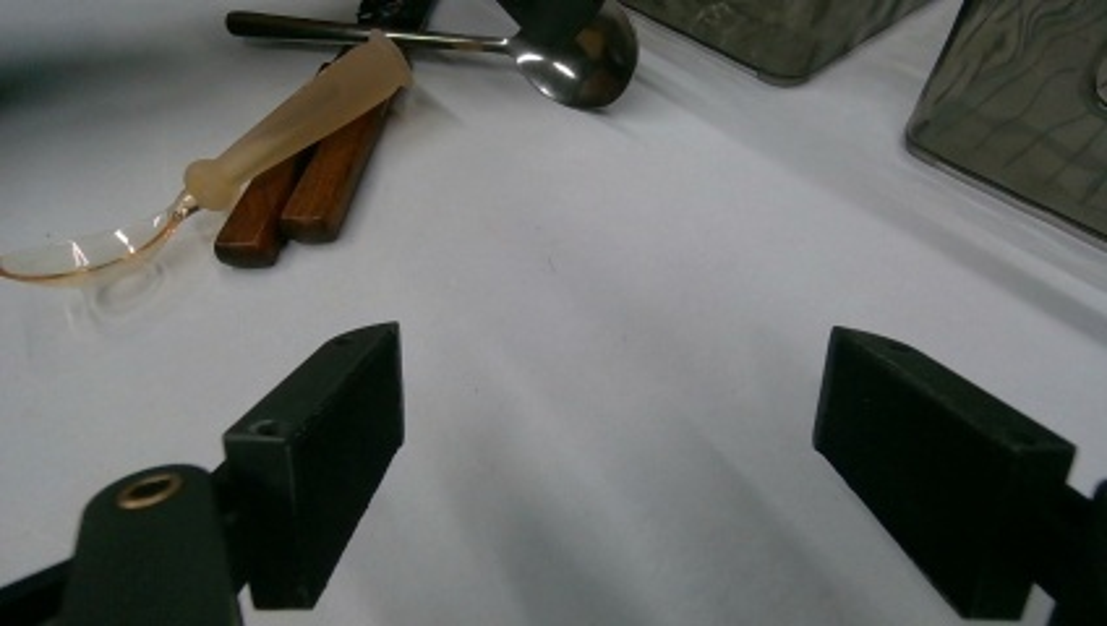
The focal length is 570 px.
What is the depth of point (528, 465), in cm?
12.5
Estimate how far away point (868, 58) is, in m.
0.20
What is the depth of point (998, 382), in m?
0.13
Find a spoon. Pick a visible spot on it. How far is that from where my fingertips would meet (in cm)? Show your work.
Where the fingertips would meet: at (597, 346), depth ~ 11.2 cm
Spoon: at (340, 95), depth ~ 18.2 cm
Ahead = object depth - fingertip depth = 18.2 - 11.2 = 7.0 cm
Right of the fingertips ~ -7.7 cm
Down from the fingertips ~ -7.7 cm
Distance = sqrt(ahead**2 + right**2 + down**2) = sqrt(7.0**2 + (-7.7)**2 + (-7.7)**2) = 12.9 cm
